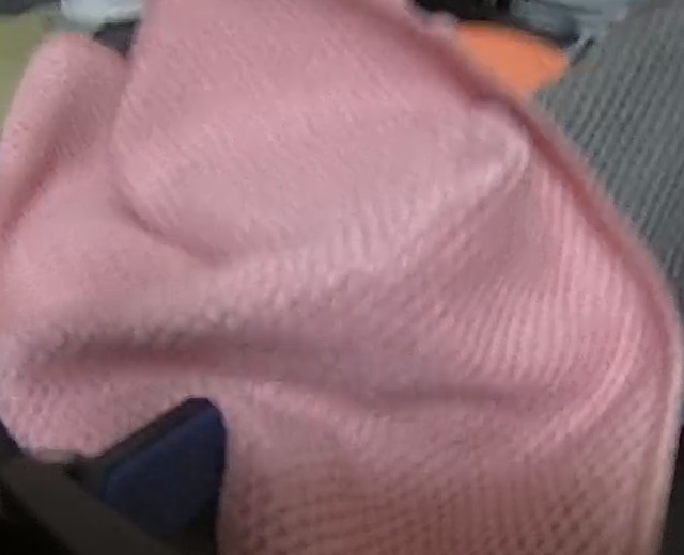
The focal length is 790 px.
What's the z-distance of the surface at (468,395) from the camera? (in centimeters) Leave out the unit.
17
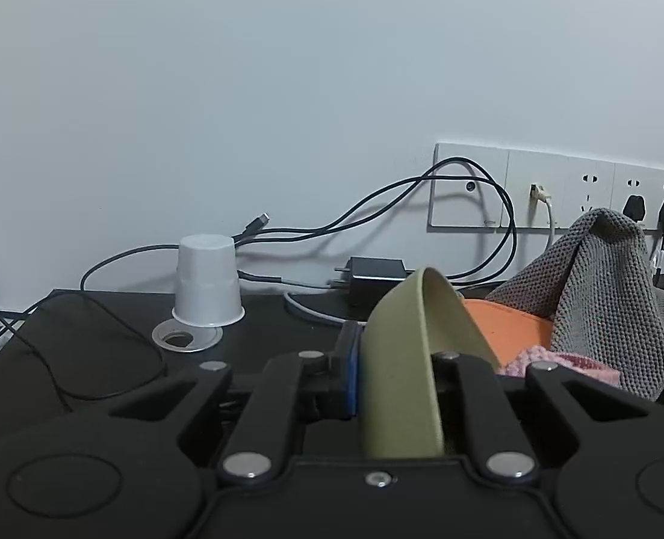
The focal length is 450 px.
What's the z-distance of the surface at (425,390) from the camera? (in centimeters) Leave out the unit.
9
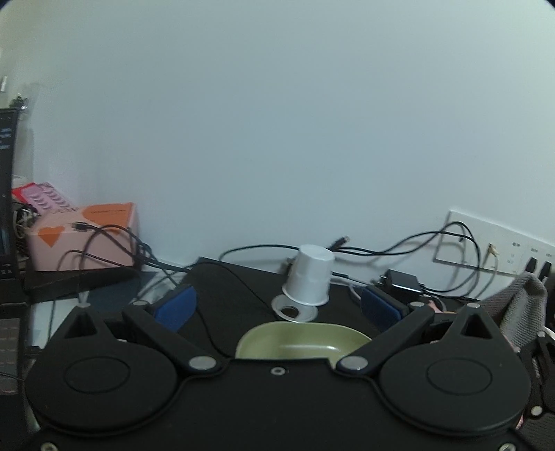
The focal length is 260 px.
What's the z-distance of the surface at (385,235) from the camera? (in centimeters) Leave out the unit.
41
